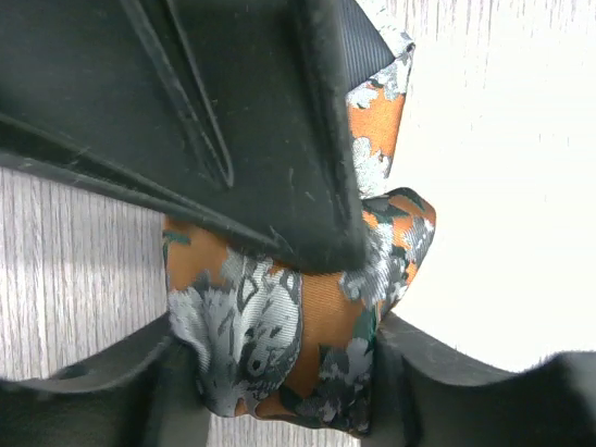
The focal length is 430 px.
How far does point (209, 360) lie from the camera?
9.7cm

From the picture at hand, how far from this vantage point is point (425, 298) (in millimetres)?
159

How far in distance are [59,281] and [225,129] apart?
11.6 cm

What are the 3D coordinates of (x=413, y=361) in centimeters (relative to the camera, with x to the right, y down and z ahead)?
(2.1, 2.5, 7.7)

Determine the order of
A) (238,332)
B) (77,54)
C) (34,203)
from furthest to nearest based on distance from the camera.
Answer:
(34,203), (238,332), (77,54)

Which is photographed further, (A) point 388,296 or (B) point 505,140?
(B) point 505,140

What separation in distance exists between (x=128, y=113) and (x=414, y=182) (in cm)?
11.2

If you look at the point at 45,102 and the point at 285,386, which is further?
the point at 285,386

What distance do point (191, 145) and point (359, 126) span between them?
52 mm

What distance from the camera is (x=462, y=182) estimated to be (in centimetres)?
15.7

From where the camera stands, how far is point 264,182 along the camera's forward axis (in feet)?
0.263

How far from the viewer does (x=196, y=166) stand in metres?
0.076

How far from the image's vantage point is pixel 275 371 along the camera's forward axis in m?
0.098

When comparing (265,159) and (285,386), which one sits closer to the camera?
(265,159)

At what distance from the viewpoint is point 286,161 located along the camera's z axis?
78 millimetres

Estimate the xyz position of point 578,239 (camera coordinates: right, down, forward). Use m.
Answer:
(0.105, 0.006, 0.160)

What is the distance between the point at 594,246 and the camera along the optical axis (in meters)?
0.160

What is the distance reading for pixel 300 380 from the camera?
0.329 feet

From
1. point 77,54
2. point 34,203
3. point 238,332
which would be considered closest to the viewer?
point 77,54

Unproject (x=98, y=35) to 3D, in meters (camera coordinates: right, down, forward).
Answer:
(-0.028, -0.027, 0.061)
